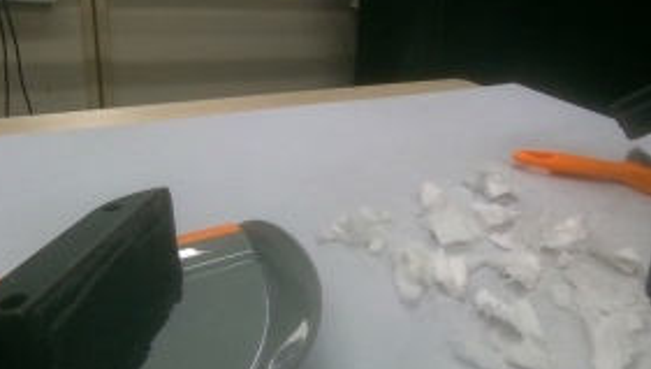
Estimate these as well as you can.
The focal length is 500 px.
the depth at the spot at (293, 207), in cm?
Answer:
34.4 centimetres
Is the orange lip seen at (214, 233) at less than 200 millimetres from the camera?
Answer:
no
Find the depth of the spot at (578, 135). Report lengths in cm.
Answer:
55.8 centimetres
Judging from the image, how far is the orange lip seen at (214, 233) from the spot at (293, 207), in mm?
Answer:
64 millimetres
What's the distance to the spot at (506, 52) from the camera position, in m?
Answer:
1.321 metres
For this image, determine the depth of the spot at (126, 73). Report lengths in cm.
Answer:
148.1 centimetres
